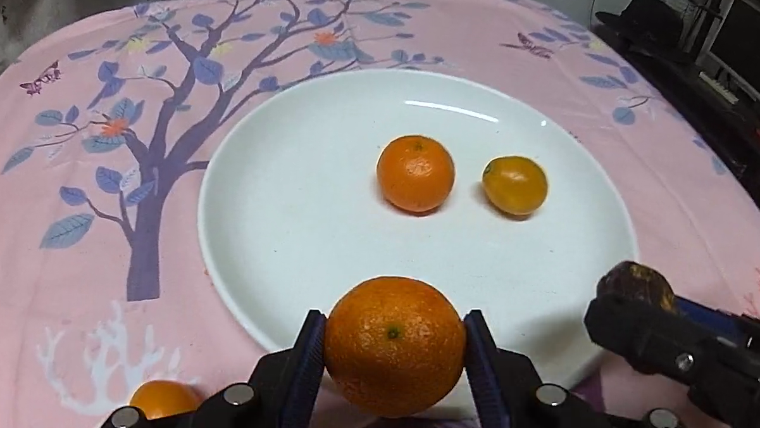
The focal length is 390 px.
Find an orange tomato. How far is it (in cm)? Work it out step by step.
Location: (516, 187)
Opposite edges: (491, 160), (539, 208)
Size in pixels = √((539 − 491)² + (208 − 160)²) = 68 px
Actual size ≈ 4.2 cm
Distance from the camera = focal length × actual size / size in pixels = 390 × 4.2 / 68 = 24.1 cm
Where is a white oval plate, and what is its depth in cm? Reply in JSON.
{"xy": [295, 218], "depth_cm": 22.1}
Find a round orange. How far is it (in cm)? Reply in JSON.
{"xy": [393, 333], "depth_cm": 10.4}
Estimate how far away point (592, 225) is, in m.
0.234
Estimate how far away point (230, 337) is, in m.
0.172
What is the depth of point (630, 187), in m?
0.287
